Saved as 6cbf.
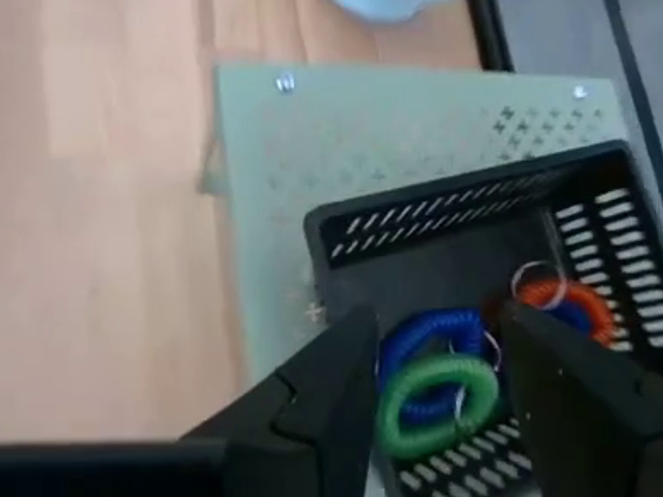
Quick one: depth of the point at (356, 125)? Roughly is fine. The point at (356, 125) sits about 0.25 metres away.
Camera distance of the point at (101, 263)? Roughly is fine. 0.35 metres or so.
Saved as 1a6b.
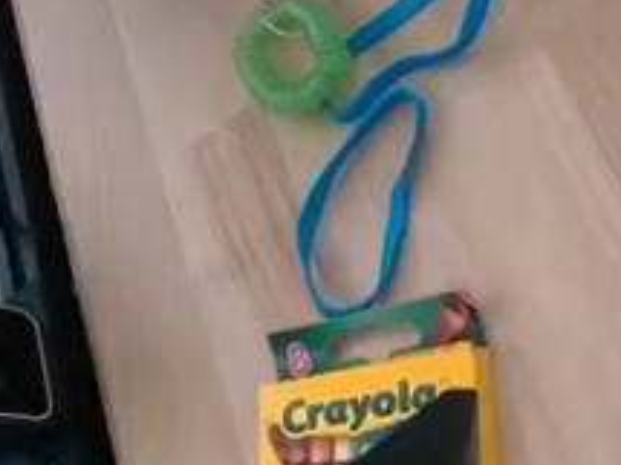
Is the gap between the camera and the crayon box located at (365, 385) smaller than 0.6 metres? yes
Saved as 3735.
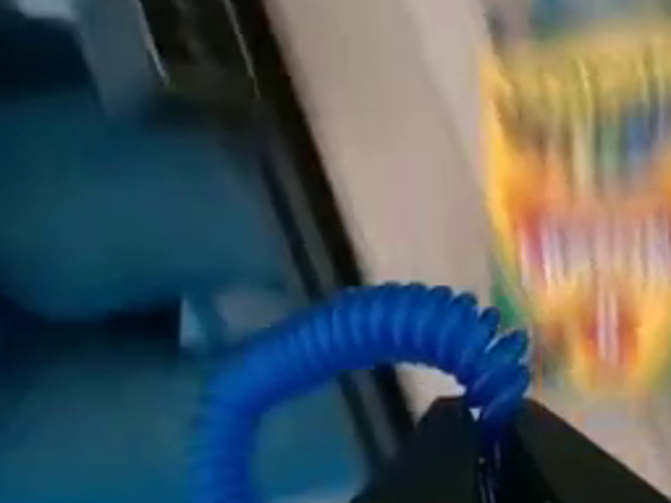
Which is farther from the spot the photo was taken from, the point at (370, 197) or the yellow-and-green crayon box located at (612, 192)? The point at (370, 197) is the farther one.
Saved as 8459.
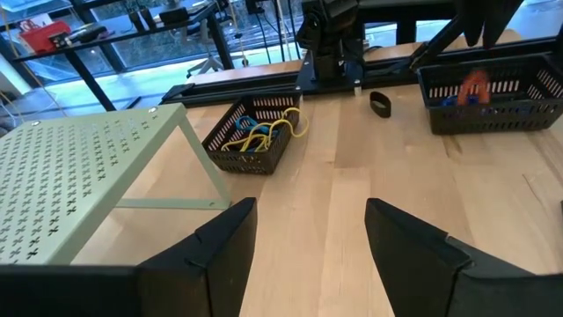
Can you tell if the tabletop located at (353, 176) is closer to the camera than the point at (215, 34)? yes
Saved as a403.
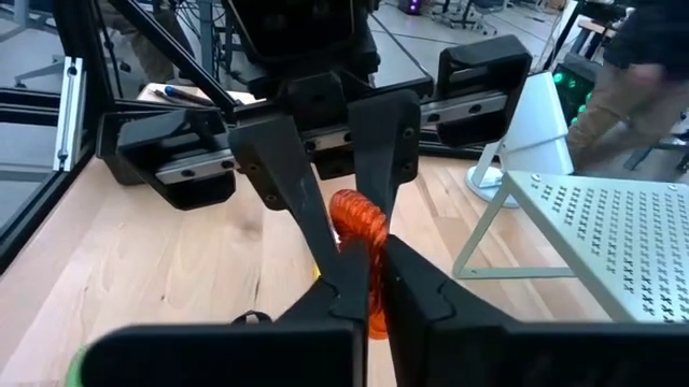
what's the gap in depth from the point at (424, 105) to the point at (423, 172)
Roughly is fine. About 0.43 metres further away.
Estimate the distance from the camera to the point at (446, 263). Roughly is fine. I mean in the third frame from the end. The camera is 0.27 metres from the point at (446, 263).
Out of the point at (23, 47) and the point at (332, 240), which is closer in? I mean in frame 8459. The closer one is the point at (332, 240).
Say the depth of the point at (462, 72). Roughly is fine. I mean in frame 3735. 0.27 metres.
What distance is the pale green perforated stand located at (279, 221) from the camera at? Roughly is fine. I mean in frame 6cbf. Its depth is about 0.23 metres.
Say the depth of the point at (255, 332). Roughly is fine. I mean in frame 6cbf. It's roughly 0.22 metres from the lens.
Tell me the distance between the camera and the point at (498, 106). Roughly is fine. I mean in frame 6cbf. About 0.28 metres from the camera.
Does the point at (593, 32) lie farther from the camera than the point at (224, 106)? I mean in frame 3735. no
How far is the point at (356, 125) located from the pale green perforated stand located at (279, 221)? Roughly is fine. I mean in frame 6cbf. Estimated: 0.06 metres.
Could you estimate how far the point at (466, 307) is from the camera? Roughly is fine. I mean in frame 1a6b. That's 0.26 metres.
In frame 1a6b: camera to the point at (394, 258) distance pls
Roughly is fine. It's 0.29 metres away.
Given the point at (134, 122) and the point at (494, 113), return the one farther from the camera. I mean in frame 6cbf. The point at (134, 122) lies farther out.
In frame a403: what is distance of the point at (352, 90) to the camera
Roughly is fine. It's about 0.16 metres away.
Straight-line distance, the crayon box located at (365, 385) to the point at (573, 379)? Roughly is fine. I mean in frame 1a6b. Close to 0.06 metres.
